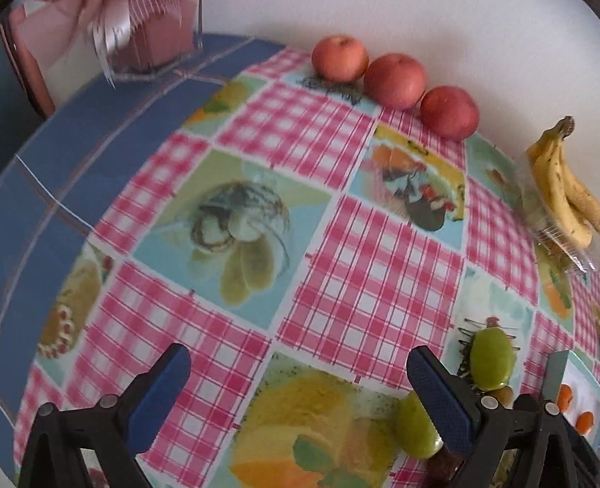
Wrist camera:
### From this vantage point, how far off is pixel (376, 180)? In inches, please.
8.6 inches

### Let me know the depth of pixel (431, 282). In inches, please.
7.4 inches

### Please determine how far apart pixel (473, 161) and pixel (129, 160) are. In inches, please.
15.5 inches

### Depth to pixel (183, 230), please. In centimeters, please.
17.9 centimeters

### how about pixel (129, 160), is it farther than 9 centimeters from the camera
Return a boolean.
True

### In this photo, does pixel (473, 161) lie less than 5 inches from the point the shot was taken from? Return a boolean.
False

